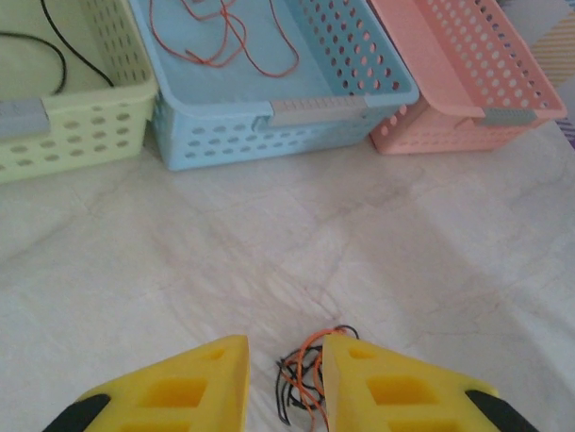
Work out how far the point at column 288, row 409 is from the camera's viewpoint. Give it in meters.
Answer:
approx. 0.241 m
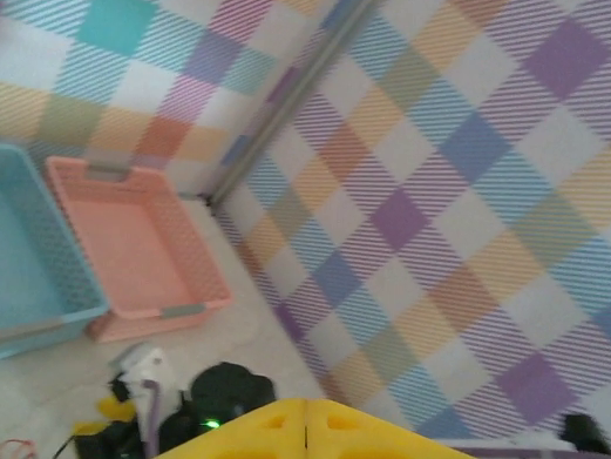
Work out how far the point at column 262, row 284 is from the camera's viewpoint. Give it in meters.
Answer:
approx. 1.016 m
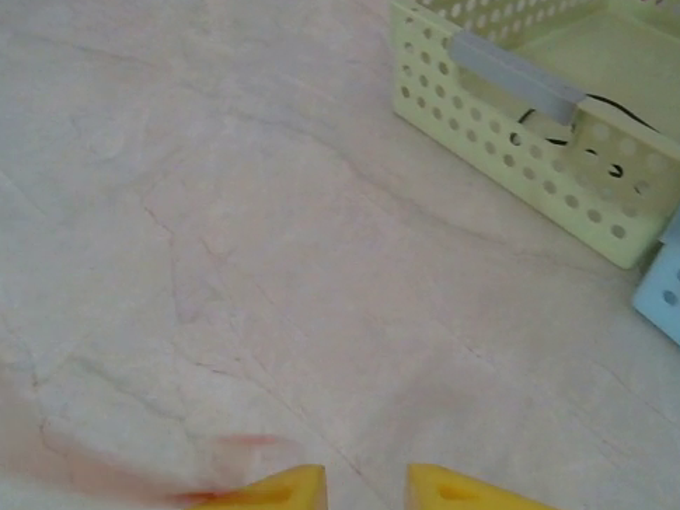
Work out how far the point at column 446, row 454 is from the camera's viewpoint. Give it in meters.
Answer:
approx. 0.224 m
